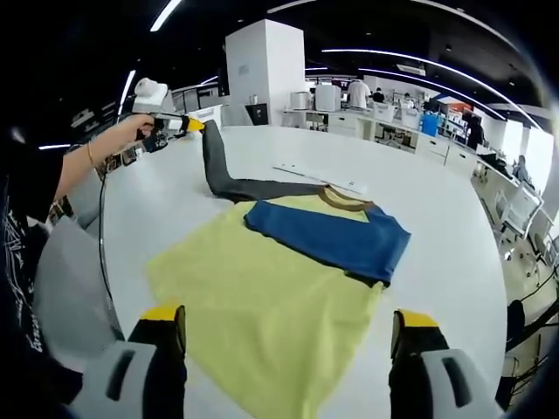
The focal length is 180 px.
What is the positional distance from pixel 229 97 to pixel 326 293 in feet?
11.444

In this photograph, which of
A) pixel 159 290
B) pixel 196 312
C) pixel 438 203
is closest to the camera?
pixel 196 312

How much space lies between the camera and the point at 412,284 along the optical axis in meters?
0.228

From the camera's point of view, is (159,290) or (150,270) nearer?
(159,290)

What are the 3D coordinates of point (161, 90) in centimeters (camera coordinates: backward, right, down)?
(-22.0, -24.2, -26.0)

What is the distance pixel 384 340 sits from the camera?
0.172m

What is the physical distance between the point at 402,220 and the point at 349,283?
21.5 cm

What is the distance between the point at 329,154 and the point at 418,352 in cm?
69.6

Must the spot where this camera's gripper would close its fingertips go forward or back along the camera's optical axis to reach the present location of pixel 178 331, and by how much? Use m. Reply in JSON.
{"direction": "back", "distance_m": 0.056}

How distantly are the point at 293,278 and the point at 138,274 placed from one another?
0.959 feet

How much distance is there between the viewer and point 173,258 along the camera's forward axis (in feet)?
0.947

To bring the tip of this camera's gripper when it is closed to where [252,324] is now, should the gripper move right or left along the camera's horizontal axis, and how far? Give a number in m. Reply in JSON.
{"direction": "left", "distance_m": 0.053}

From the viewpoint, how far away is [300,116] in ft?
8.717

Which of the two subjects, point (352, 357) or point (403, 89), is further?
point (403, 89)

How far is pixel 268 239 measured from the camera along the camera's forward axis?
32.0cm

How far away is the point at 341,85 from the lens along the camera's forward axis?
3800mm

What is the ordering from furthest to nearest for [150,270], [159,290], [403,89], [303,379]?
1. [403,89]
2. [150,270]
3. [159,290]
4. [303,379]

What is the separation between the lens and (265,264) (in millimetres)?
279

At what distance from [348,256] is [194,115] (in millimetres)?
1324

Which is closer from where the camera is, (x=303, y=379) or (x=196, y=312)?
(x=303, y=379)

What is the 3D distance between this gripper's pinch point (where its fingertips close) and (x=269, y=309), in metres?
0.111

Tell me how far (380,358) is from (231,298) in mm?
210

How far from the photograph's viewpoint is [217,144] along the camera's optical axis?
40.1cm

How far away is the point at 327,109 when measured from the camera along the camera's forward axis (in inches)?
79.72

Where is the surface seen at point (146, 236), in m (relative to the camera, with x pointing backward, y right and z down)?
(-0.343, -0.331, 0.027)

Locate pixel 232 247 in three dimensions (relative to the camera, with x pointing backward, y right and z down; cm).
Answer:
(-30.8, -9.3, 4.0)

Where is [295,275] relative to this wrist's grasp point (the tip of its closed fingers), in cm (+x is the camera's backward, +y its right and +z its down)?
(-13.2, 0.2, 1.9)
